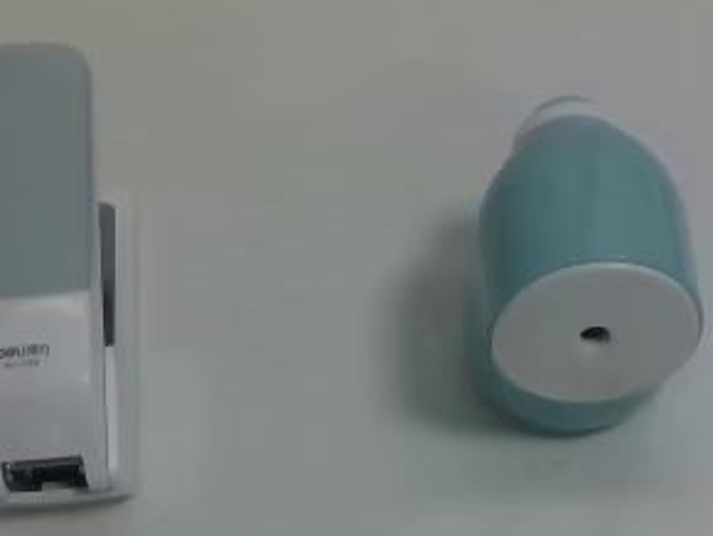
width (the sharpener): 60 millimeters.
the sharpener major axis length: 102 millimeters.
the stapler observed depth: 422 millimeters.
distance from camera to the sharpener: 398 millimeters.
